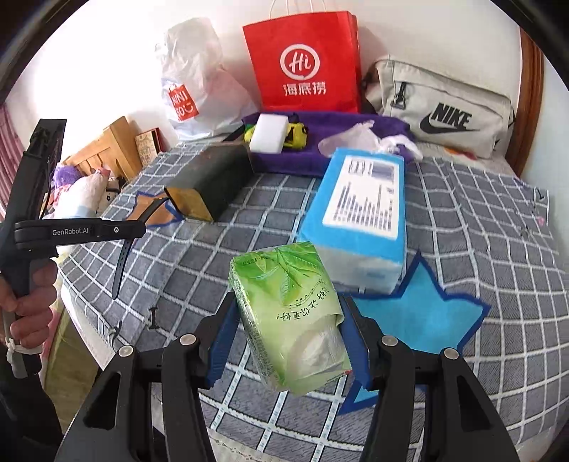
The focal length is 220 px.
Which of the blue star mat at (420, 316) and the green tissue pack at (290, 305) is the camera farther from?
the blue star mat
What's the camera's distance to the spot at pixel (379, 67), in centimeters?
31.5 centimeters
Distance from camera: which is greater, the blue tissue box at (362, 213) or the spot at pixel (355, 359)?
the blue tissue box at (362, 213)
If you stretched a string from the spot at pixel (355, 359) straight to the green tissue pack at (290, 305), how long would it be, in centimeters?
4.0 centimeters
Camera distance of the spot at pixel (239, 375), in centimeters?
16.2 centimeters
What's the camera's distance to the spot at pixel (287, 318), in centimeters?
9.8 centimeters
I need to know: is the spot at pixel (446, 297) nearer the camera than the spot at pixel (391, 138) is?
yes
